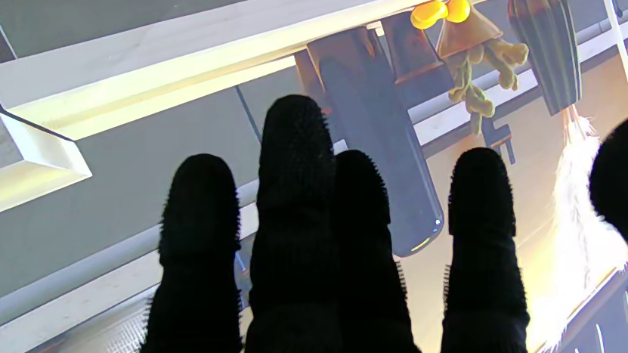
straight-line distance point (144, 4) to point (175, 89) (meters): 0.07
foreground pick, point (607, 336) vs point (168, 151): point (168, 151)
point (301, 65) range from camera (meters): 0.42
point (122, 54)–point (607, 336) distance (meters): 0.80
lens-to-point (566, 282) distance (meters): 0.59
point (144, 4) distance from viewpoint (meters): 0.37
point (122, 54) camera distance (meters): 0.36
